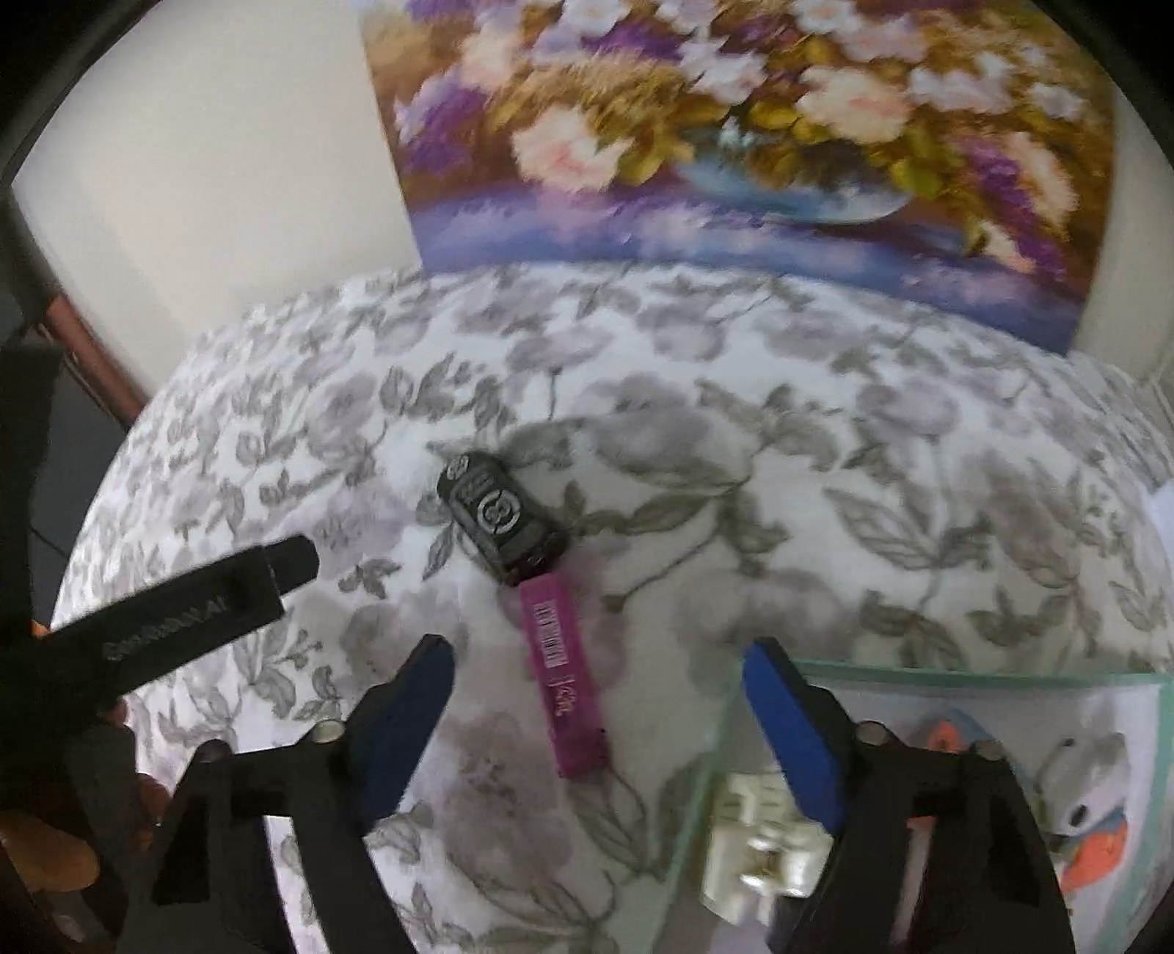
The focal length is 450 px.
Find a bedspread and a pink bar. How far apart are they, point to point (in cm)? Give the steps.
Bedspread: at (837, 472), depth ≈ 19.2 cm
Pink bar: at (548, 610), depth ≈ 17.3 cm
Gap across the image ≈ 14.5 cm
Depth gap = 19.2 − 17.3 = 1.9 cm
Straight-line distance = √(gap across the image² + depth gap²) = √(14.5² + 1.9²) = 14.6 cm
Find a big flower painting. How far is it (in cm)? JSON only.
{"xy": [850, 187], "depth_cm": 20.6}
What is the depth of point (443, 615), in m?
0.189
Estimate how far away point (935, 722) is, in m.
0.129
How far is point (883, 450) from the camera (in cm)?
19.4
